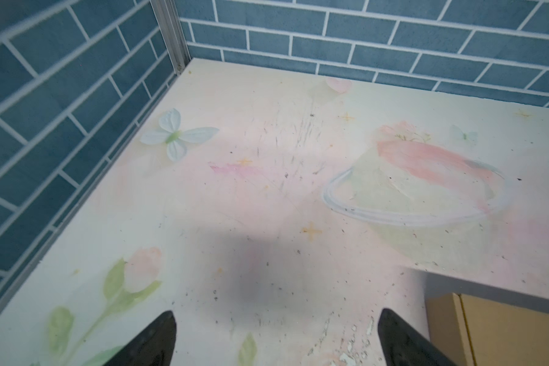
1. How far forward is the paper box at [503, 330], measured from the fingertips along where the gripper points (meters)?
0.043 m.
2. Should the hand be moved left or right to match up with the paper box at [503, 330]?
Right.
